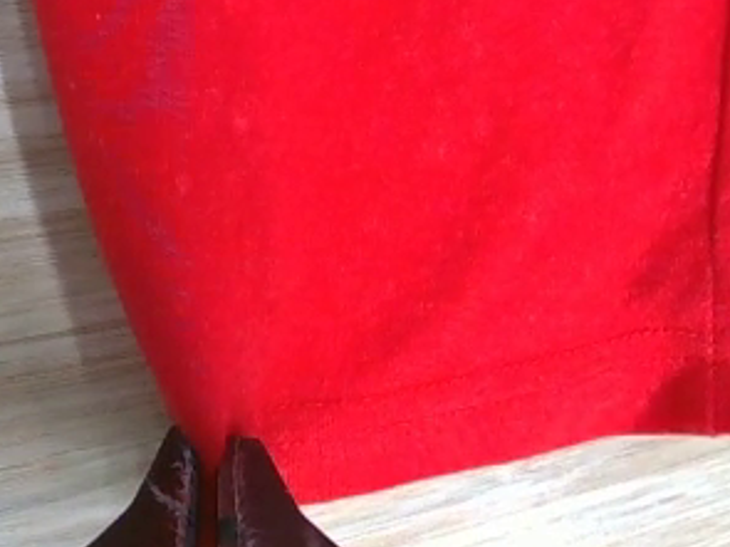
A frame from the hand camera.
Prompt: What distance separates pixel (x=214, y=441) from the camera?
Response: approximately 14.2 centimeters

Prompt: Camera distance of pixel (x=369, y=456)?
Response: approximately 16.0 centimeters

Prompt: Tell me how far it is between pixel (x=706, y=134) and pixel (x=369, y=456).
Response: approximately 8.0 centimeters

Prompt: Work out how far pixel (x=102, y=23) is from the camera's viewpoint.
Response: approximately 11.6 centimeters

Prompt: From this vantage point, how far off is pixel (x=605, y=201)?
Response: approximately 16.9 centimeters

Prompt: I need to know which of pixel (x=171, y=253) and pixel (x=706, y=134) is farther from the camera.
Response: pixel (x=706, y=134)

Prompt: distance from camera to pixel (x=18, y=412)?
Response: approximately 13.4 centimeters

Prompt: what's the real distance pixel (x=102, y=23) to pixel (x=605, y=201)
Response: approximately 9.0 centimeters

